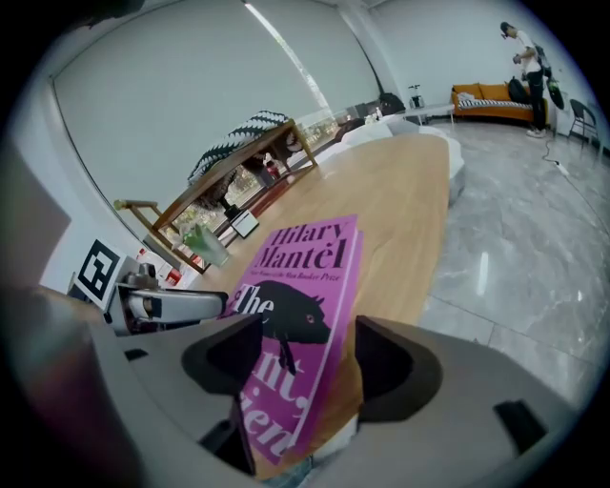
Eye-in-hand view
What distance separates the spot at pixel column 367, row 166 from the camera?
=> 34.2 centimetres.
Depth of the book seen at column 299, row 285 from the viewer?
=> 14.2 centimetres.
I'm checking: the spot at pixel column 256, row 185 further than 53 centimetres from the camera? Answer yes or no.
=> Yes.
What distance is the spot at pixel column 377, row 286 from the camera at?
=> 12.9 centimetres.
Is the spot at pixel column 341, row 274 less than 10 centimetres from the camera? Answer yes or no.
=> No.
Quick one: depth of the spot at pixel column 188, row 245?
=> 31.2 centimetres.
